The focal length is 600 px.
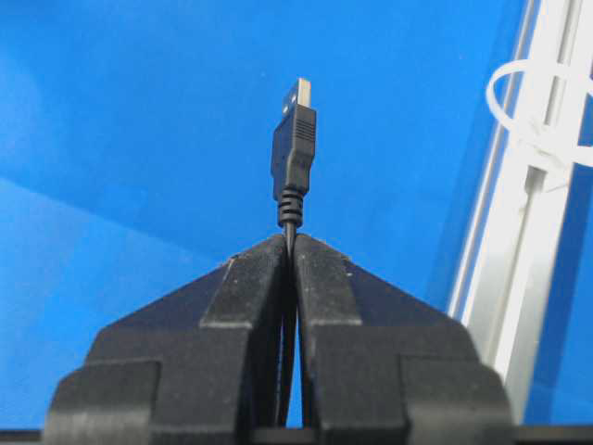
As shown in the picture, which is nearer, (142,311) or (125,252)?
(142,311)

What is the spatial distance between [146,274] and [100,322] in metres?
0.026

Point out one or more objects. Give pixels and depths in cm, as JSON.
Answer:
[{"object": "plug", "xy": [295, 148], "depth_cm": 14.2}]

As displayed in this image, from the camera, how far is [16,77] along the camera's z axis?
0.911ft

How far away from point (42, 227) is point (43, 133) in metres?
0.046

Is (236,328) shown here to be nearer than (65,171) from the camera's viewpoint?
Yes

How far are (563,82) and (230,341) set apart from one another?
24.0cm

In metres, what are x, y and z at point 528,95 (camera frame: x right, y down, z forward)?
(0.103, -0.059, 0.262)

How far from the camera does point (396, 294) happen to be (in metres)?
0.108

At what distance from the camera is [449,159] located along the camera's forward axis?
0.279 m

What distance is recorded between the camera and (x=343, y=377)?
80 millimetres

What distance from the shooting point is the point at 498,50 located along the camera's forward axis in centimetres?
30.4

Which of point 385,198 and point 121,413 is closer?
point 121,413

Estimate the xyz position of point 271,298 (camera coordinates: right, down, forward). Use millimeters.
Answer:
(-4, 13, 114)

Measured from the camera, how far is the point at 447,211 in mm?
270

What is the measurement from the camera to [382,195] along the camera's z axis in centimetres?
27.0

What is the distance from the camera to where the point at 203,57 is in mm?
290

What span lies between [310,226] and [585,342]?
0.125m
